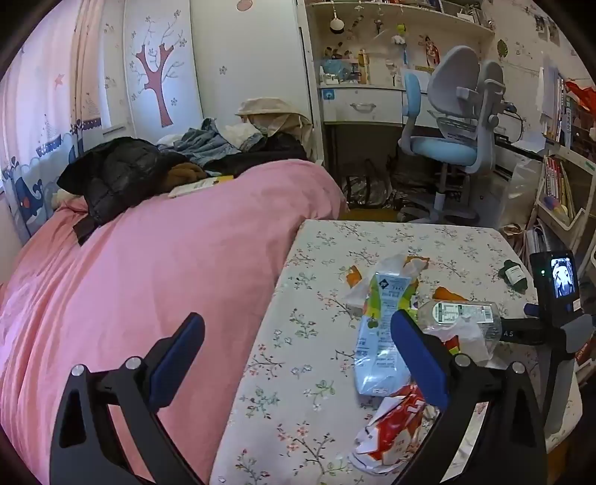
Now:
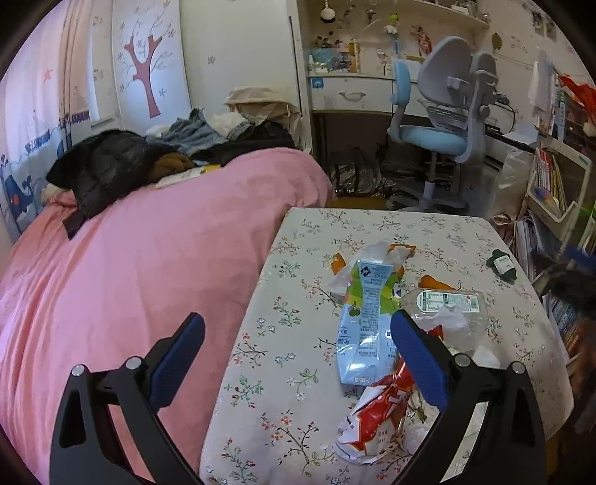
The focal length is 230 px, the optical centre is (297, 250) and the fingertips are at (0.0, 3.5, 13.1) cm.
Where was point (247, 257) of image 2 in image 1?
[262, 269]
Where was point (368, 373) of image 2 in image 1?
[386, 384]
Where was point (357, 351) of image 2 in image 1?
[375, 363]
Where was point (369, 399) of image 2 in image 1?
[387, 410]
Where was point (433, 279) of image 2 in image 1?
[447, 291]
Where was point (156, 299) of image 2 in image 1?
[172, 309]
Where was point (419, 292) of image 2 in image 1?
[434, 303]
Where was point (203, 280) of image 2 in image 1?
[219, 291]
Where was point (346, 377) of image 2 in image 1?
[364, 388]
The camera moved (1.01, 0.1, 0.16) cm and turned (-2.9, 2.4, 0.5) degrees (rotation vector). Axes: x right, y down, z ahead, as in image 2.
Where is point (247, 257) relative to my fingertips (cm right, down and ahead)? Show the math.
Match in image 1: (262, 269)
Lens distortion: small
Corrected for the turn = (262, 269) rotated by (2.9, -2.4, -0.5) degrees = (252, 258)
Shift in x = 252 - 247 = 5 px, too small to triangulate
Estimated depth ~ 37.2 cm
Right of the camera ~ -8.3 cm
Down from the camera ~ 1.3 cm
Offset = (right, down, depth) - fingertips = (-8.3, 1.3, 37.2) - (0.0, 3.5, 13.1) = (-8.3, -2.2, 24.1) cm
Between the fingers? no
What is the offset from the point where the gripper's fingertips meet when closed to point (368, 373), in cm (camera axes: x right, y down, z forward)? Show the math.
Match in image 1: (386, 384)
Lens distortion: too large to triangulate
Estimated depth ~ 17.5 cm
Right of the camera ~ 6.3 cm
Down from the camera ~ 10.9 cm
Offset = (right, down, depth) - fingertips = (6.3, 10.9, 17.5) - (0.0, 3.5, 13.1) = (6.3, 7.4, 4.4) cm
Between the fingers? no
